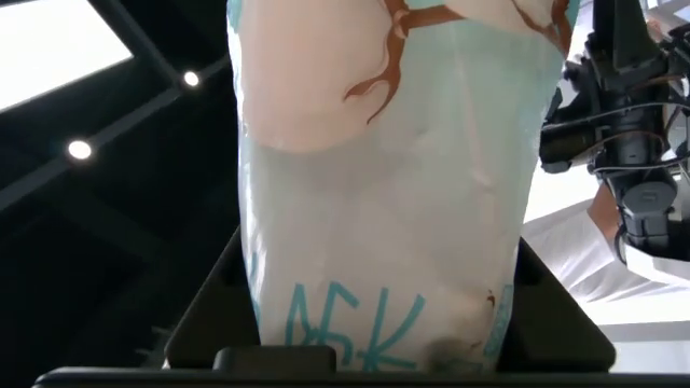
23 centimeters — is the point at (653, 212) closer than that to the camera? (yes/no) No.
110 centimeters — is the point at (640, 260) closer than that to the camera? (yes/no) Yes.
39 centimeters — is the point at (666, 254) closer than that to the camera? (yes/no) No.
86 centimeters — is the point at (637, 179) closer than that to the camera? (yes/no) Yes.
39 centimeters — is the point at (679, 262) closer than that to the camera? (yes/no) No.
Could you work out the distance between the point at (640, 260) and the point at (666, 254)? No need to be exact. 3 centimeters.
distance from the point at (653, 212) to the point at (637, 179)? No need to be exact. 6 centimeters.
